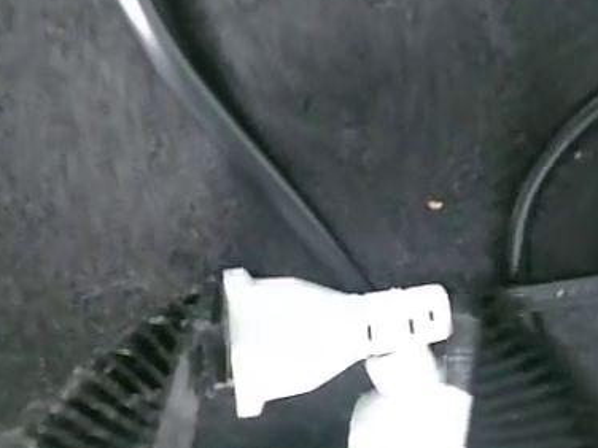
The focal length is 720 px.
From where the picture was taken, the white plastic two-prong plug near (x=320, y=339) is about 5in away.
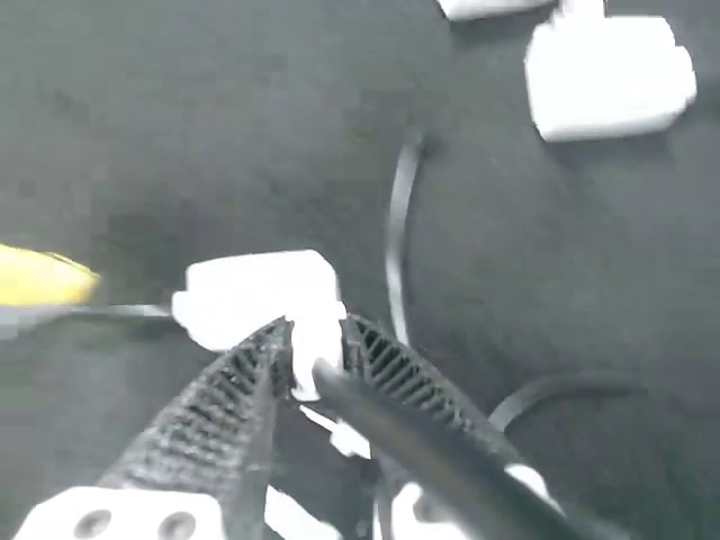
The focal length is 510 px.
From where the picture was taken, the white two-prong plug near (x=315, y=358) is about 5in away.
